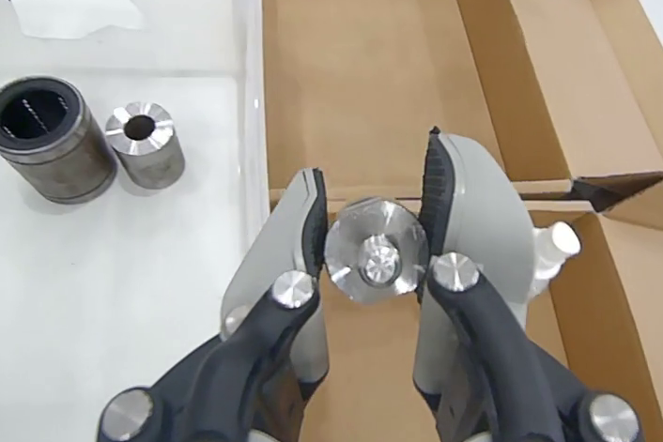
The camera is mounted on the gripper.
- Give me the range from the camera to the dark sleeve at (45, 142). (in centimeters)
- 23.8 cm
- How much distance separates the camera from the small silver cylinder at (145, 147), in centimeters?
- 27.0 cm
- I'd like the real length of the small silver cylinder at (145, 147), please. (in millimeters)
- 60 mm
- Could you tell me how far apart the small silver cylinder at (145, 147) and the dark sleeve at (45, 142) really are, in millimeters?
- 50 mm
